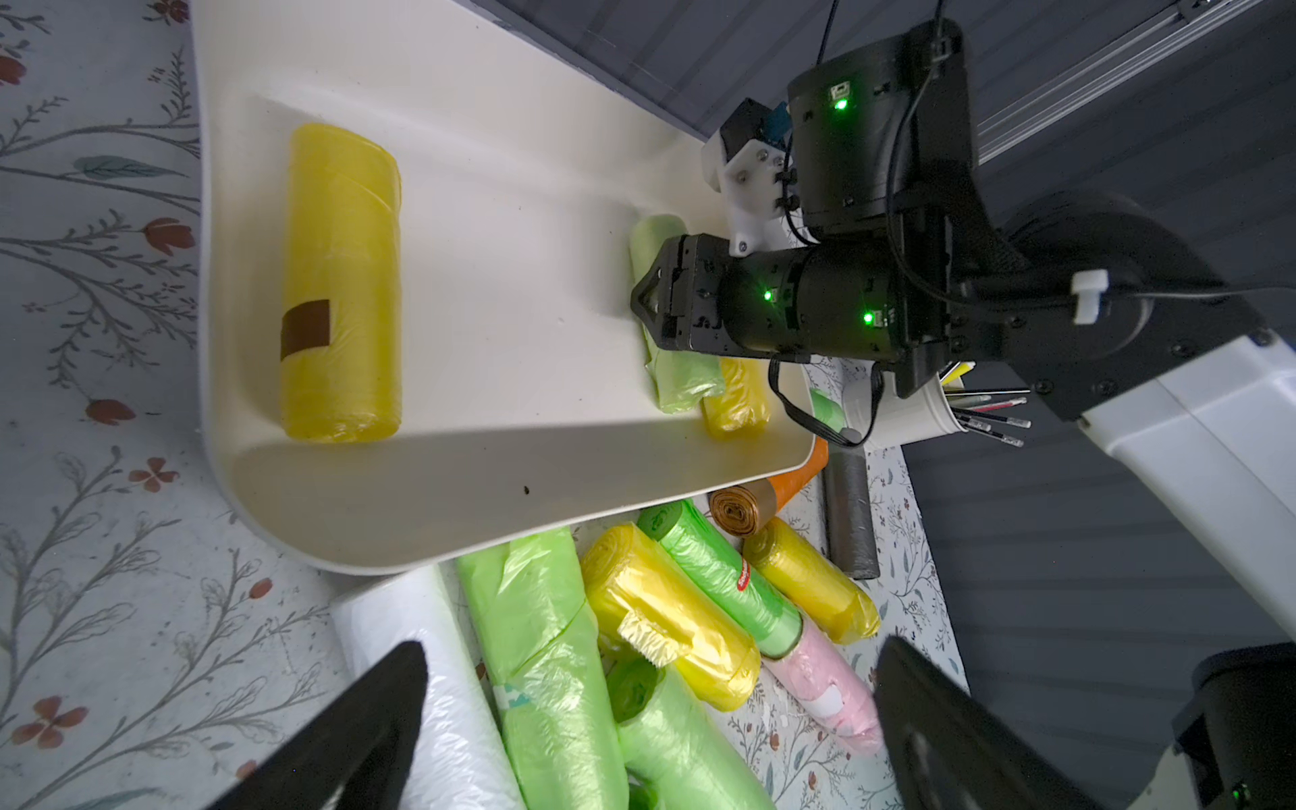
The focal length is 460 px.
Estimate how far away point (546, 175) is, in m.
0.343
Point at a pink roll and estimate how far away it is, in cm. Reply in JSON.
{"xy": [812, 670], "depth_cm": 33.3}
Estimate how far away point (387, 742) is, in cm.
8.2
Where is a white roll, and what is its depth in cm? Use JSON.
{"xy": [461, 774], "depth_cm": 17.6}
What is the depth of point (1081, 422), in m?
0.179
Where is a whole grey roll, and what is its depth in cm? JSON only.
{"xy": [848, 516], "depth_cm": 46.2}
